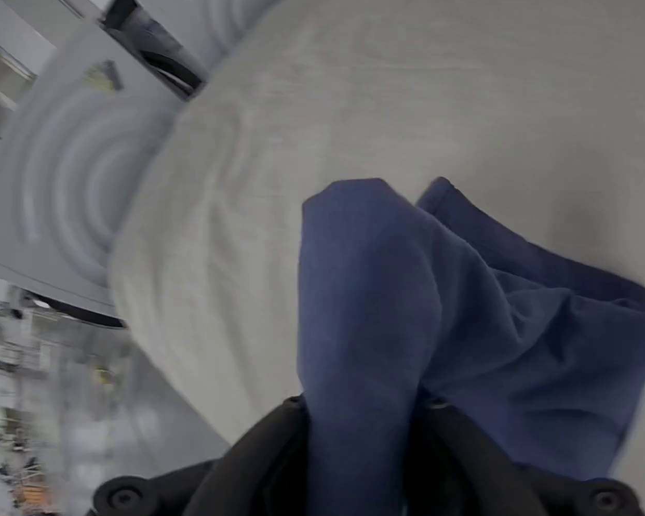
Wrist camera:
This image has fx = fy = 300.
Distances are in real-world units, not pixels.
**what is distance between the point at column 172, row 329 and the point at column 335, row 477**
about 29.9 cm

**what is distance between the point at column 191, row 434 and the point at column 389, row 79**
about 130.0 cm

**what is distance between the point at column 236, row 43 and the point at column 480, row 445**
about 90.7 cm

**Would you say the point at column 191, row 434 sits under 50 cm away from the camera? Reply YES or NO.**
NO

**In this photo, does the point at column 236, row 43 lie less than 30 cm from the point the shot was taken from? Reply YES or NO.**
NO

